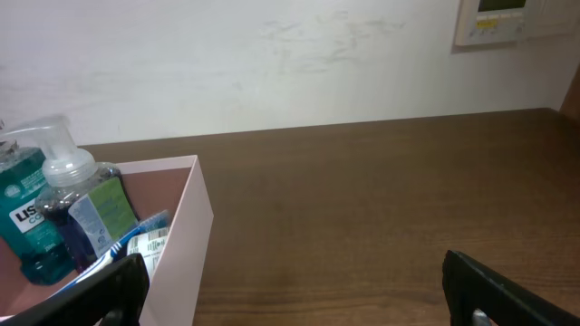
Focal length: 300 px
how far ahead of the gripper tips is the box at pixel (x=164, y=181) along its axis
Round it. Say it as you would aloud. Twenty-four centimetres
Do we move right or left to line up with the box at pixel (x=164, y=181)? Left
